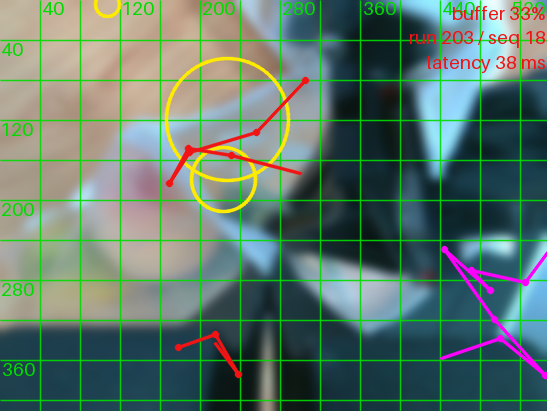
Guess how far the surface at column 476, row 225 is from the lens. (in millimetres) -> 132
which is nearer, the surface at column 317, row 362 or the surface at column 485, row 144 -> surface at column 317, row 362
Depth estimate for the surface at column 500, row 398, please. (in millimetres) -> 30
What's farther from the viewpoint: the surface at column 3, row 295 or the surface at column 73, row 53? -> surface at column 73, row 53
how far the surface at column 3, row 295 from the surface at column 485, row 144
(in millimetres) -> 357
